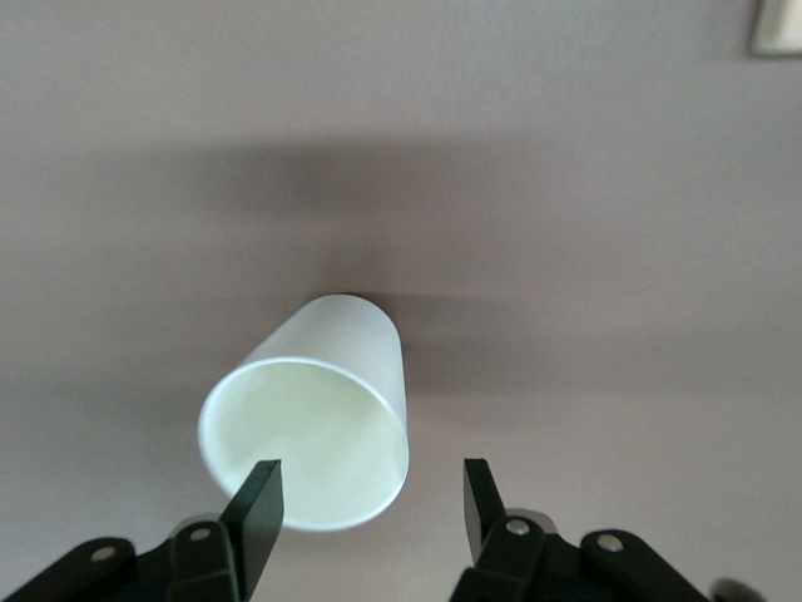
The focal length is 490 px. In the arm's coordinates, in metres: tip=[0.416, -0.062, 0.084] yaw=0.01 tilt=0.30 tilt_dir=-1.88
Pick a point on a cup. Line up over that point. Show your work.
Cup: at (338, 389)
Spot straight below the gripper: (396, 354)
Offset right in the picture ≈ -0.028 m
Offset up in the picture ≈ -0.013 m
Picture right, in the arm's axes = (cos(yaw), sin(yaw)) = (cos(0.01), sin(0.01)) = (1.000, 0.010)
Picture up, in the arm's axes = (-sin(yaw), cos(yaw)) = (-0.010, 1.000)
Move = offset right × picture right + offset up × picture up = -0.028 × (1.000, 0.010) + (-0.013) × (-0.010, 1.000) = (-0.028, -0.013) m
New position = tip + move = (0.416, -0.062) + (-0.028, -0.013) = (0.388, -0.075) m
Length of the move = √((-0.028)² + (-0.013)²) = 0.031 m
Lined up already (within 0.02 m)? 0.031 ≥ 0.02, so no
